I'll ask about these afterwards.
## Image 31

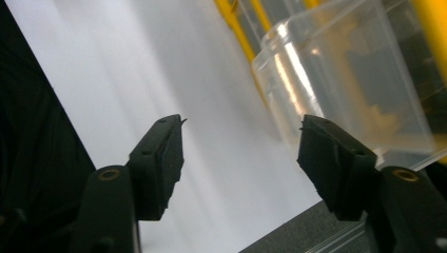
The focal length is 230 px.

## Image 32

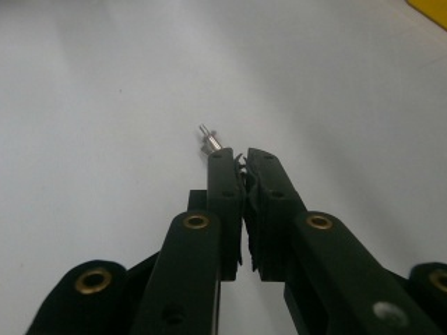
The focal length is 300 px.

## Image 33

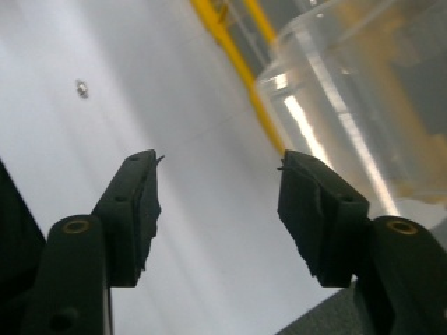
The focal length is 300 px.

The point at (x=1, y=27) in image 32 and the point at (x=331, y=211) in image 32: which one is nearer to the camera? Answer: The nearer one is the point at (x=331, y=211) in image 32.
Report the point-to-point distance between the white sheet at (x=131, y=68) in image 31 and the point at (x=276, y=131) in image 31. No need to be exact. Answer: Around 29 centimeters, point to point.
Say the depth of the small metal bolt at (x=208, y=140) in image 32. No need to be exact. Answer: Roughly 16 centimeters from the viewpoint.
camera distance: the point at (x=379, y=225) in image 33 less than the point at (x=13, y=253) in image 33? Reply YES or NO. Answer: YES.
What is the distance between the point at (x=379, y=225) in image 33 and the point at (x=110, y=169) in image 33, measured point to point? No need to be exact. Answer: I'd say 36 centimeters.
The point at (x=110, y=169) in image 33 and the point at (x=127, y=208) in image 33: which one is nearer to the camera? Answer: Looks like the point at (x=127, y=208) in image 33.
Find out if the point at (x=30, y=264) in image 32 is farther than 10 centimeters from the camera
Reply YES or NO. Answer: YES.
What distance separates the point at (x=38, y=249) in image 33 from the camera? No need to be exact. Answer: Somewhere near 40 centimeters.
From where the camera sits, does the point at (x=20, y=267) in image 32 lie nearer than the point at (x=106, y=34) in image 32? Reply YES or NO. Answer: YES.
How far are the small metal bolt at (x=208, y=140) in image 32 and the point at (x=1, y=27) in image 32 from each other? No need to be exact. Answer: The distance is about 18 centimeters.
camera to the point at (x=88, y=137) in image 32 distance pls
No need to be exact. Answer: Estimated at 17 centimeters.
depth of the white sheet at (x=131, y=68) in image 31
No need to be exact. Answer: About 40 centimeters from the camera.
